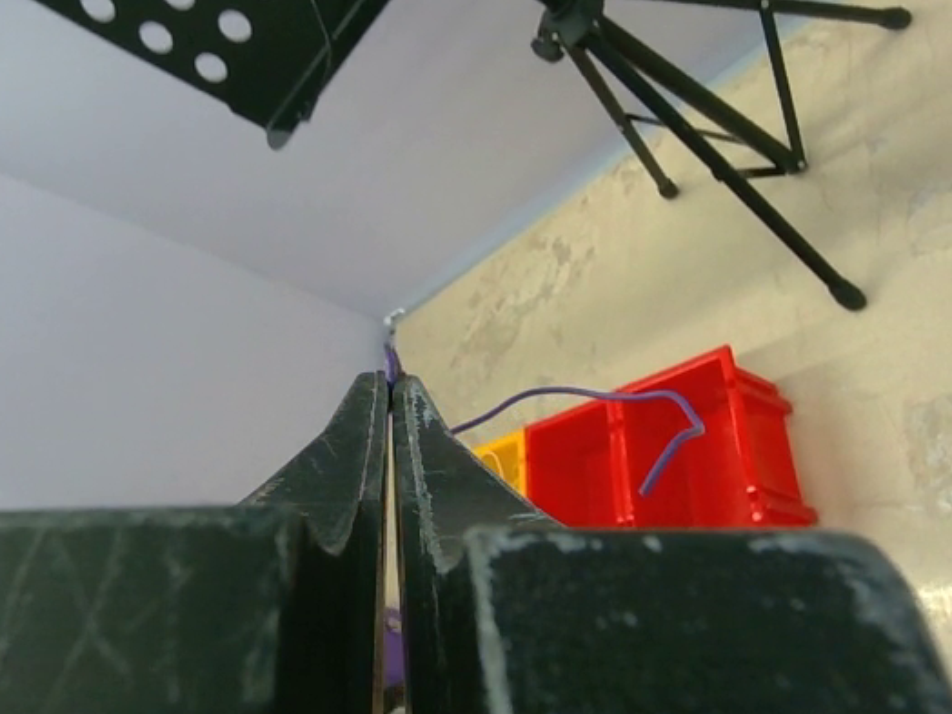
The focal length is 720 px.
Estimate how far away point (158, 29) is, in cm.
50.7
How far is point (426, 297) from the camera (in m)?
1.191
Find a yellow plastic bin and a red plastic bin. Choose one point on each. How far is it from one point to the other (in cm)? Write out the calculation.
Yellow plastic bin: pixel (502, 449), depth: about 76.9 cm
Red plastic bin: pixel (591, 456), depth: about 75.2 cm
Difference across the image: about 9.2 cm
Depth difference = 76.9 - 75.2 = 1.7 cm
Total distance = sqrt(difference across the image^2 + depth difference^2) = sqrt(9.2^2 + 1.7^2) = 9.4 cm
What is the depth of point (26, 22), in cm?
82.8
